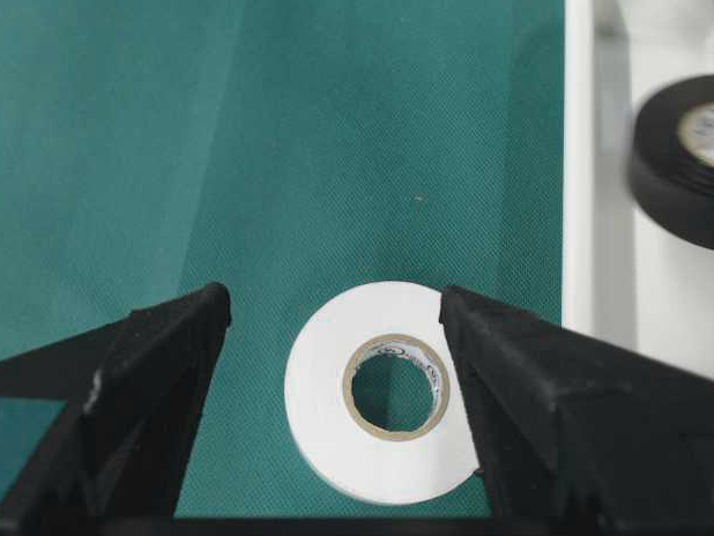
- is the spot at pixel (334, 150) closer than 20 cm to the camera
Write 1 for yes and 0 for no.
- 0
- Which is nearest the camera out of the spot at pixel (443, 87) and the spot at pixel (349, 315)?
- Should be the spot at pixel (349, 315).
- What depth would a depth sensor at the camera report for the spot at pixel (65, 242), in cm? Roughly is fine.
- 29 cm from the camera.
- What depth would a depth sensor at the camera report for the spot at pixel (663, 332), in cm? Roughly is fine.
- Approximately 28 cm.
